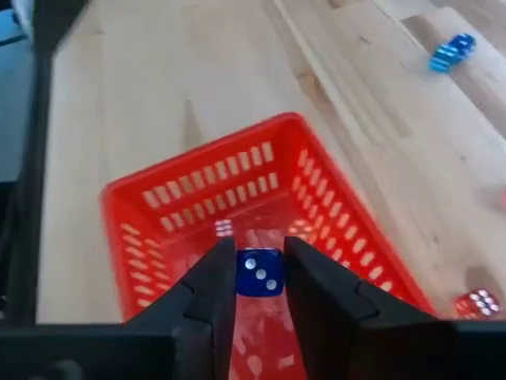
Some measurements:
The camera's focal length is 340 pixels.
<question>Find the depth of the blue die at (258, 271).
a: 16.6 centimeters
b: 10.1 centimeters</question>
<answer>b</answer>
